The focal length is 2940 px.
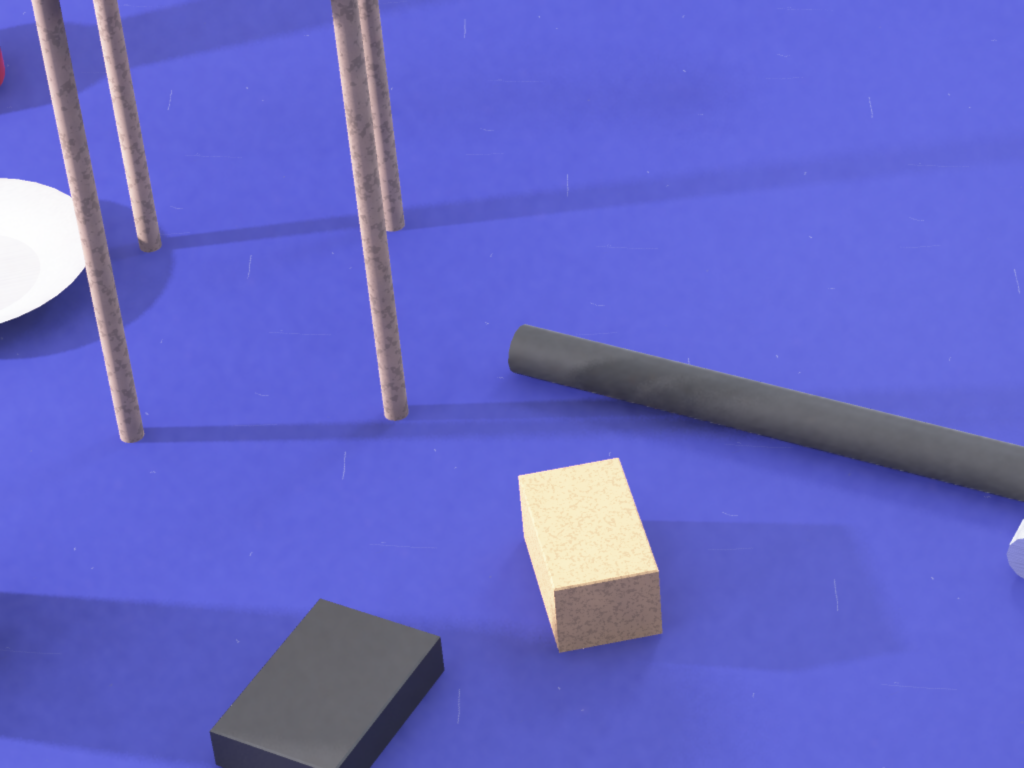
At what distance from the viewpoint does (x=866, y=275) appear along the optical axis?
1.51m

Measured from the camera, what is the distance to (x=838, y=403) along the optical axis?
4.568 ft

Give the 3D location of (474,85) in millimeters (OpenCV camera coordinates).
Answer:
(-21, -171, 1683)

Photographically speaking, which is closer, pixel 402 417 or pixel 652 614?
pixel 652 614

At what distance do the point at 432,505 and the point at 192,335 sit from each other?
0.19 m

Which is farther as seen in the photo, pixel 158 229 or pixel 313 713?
pixel 158 229

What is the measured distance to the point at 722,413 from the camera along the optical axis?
4.622ft

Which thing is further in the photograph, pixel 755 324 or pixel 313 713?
pixel 755 324

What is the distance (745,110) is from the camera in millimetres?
1641

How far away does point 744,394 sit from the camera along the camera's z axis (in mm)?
1404

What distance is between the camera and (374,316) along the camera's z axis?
4.625 ft

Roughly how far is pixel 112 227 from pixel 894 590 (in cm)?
50.7

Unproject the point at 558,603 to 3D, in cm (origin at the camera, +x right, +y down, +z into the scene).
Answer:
(2.0, 9.6, 129.0)

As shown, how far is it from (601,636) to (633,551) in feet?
0.14

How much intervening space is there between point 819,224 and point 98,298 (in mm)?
393

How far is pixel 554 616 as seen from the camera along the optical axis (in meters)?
1.30

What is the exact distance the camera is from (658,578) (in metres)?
1.29
